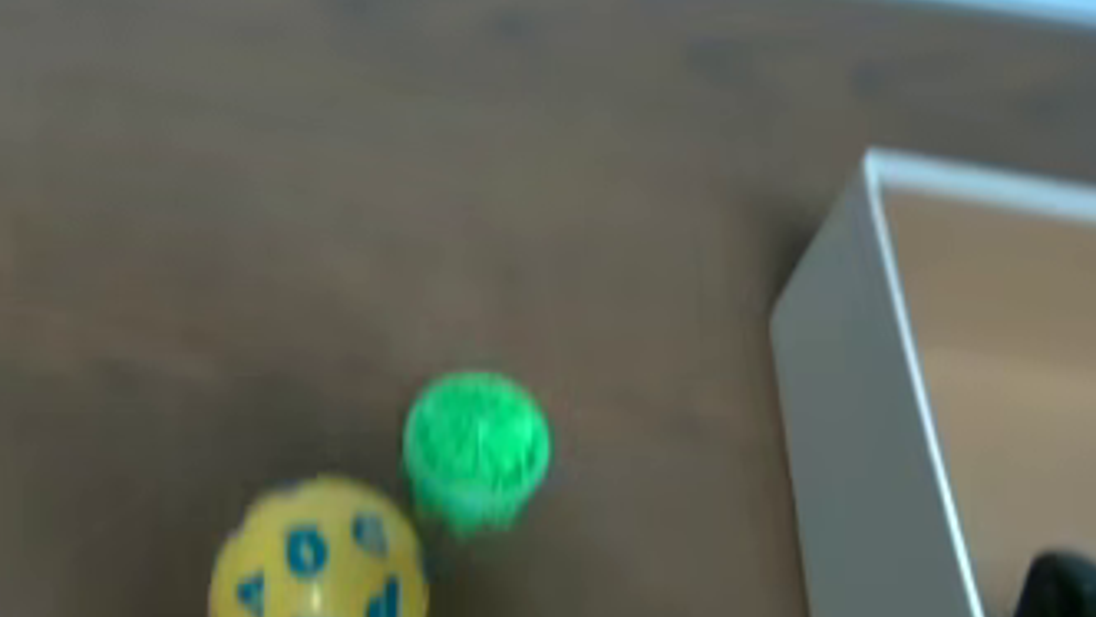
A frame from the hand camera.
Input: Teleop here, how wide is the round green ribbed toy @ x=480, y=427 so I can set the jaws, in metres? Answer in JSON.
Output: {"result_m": 0.049}
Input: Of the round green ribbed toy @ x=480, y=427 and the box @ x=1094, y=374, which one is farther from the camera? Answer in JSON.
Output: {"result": "box"}
